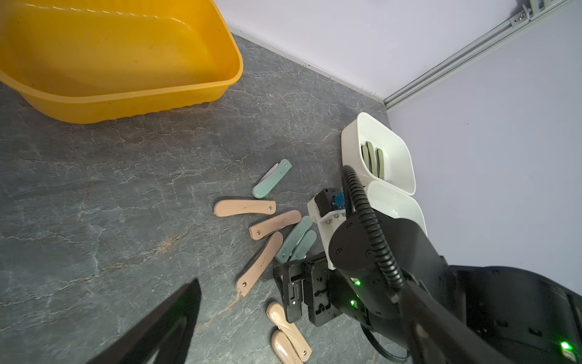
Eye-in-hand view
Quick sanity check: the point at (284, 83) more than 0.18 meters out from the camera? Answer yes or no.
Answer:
yes
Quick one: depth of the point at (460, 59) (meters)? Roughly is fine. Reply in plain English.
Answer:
The estimated depth of the point at (460, 59) from the camera is 0.62 meters.
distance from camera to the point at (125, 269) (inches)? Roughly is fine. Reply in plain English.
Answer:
In camera coordinates, the point at (125, 269) has a depth of 9 inches.
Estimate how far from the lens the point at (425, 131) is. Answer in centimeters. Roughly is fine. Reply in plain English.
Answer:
The camera sees the point at (425, 131) at a depth of 71 centimeters.
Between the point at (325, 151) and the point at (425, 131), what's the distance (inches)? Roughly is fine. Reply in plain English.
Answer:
A string stretched from the point at (325, 151) to the point at (425, 131) would measure 18 inches.
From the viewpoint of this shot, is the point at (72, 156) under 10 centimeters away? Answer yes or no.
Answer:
no
